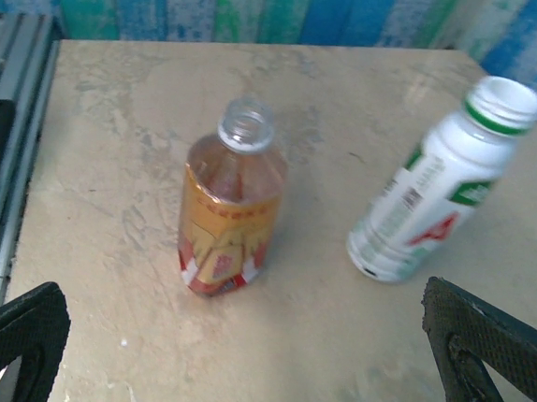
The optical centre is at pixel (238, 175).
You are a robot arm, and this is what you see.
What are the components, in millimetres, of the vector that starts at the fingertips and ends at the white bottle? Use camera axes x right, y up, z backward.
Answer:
139, 36, -145
